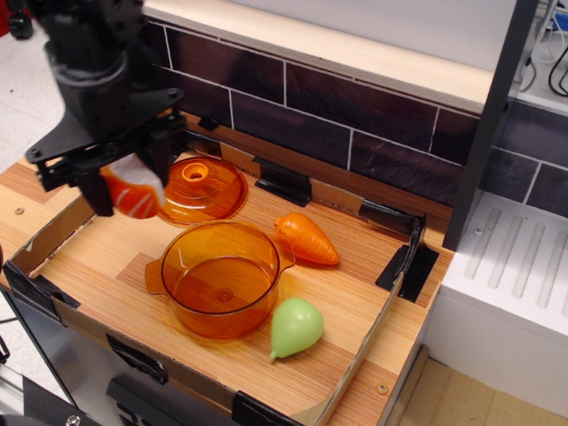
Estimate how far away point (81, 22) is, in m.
0.26
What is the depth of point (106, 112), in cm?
31.0
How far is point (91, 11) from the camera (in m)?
0.26
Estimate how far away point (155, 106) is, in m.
0.34
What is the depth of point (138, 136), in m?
0.35
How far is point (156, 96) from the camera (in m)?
0.35
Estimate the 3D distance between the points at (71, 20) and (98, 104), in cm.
5.2
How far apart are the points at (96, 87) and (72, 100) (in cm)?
3.6
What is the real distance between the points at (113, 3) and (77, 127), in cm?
9.0
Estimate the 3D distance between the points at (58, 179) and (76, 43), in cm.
9.2
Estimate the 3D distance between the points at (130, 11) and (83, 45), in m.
0.03
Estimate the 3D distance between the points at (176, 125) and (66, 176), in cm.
7.7
